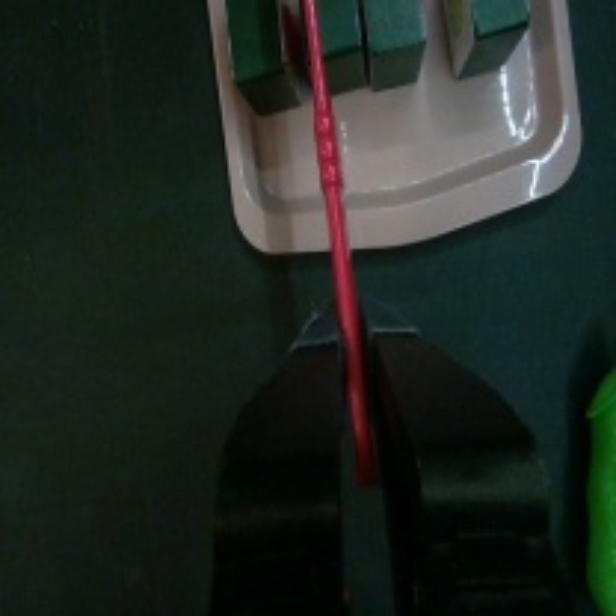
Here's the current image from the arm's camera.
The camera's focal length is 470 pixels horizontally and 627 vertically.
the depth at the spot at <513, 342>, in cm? 19.5
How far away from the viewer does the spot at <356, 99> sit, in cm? 19.8
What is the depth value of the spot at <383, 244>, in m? 0.192
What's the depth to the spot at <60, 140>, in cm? 21.6
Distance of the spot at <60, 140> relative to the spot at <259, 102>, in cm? 9.8
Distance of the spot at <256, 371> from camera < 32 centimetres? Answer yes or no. yes
